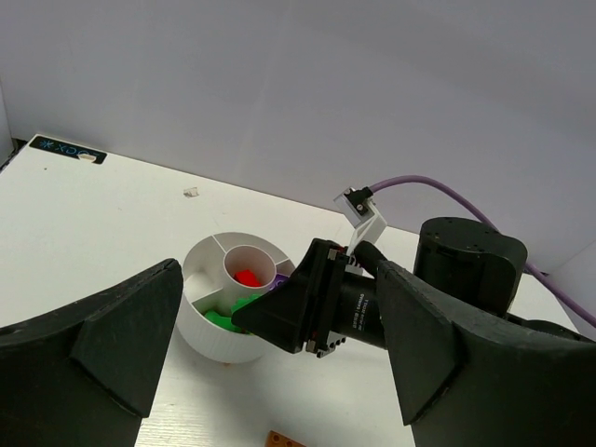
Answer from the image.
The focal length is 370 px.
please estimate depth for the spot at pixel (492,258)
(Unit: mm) 236
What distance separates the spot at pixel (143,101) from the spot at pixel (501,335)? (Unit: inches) 24
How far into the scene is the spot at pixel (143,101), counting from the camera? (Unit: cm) 58
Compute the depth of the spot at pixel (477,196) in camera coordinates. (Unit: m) 0.73
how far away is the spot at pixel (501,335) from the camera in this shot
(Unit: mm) 72
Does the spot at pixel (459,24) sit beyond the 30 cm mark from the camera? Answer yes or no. yes
